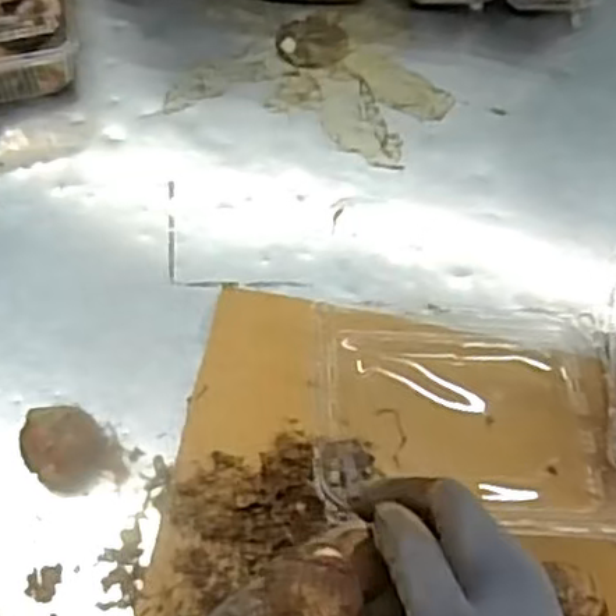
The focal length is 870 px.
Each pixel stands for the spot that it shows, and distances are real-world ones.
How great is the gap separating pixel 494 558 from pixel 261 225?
0.303 metres

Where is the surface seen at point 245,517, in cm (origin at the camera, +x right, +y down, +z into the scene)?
(-3.8, 12.2, 51.6)

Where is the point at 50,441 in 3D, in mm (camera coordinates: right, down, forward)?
(-151, 78, 499)

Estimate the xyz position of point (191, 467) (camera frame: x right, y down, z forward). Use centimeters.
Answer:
(-7.2, 9.6, 52.7)

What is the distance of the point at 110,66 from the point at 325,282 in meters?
0.267

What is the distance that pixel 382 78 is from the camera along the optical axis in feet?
2.280

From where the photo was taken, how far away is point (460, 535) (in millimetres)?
395

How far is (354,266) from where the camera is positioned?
0.609m

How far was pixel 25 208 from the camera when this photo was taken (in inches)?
24.47

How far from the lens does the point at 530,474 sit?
0.553 meters

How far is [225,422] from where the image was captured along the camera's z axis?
542mm

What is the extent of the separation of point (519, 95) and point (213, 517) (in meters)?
0.405

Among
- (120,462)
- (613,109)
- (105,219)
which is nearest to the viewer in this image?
(120,462)

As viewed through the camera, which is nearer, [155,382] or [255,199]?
[155,382]

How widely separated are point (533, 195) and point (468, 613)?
0.355 metres

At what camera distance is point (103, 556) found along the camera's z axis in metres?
0.509

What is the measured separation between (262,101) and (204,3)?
0.405ft

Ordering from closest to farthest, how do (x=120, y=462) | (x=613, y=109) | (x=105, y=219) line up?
(x=120, y=462)
(x=105, y=219)
(x=613, y=109)

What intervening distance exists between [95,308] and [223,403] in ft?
0.388

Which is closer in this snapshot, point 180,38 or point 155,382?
point 155,382

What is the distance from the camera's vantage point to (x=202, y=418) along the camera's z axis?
54.3cm

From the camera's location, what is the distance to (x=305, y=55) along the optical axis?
0.705 metres

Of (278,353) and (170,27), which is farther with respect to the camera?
(170,27)
